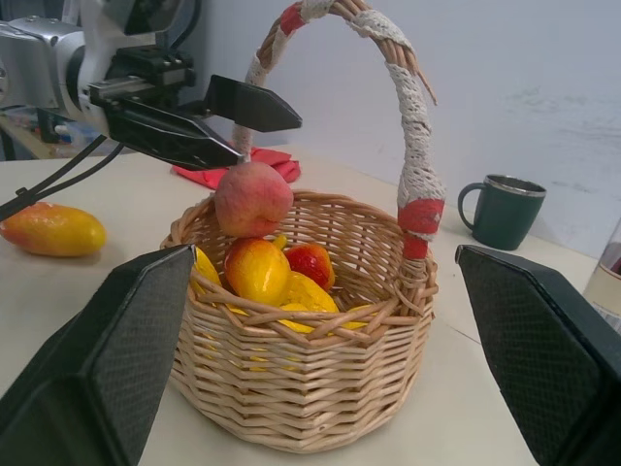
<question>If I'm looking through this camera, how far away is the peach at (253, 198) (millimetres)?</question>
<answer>273 mm</answer>
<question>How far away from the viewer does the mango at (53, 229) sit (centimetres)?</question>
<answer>35.3 cm</answer>
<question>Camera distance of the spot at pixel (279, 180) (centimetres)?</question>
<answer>28.5 cm</answer>
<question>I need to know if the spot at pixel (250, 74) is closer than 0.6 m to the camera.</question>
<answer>yes</answer>
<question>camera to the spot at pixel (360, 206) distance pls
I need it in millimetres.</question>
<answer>329 mm</answer>
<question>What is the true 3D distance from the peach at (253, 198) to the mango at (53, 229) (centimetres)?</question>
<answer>21.4 cm</answer>
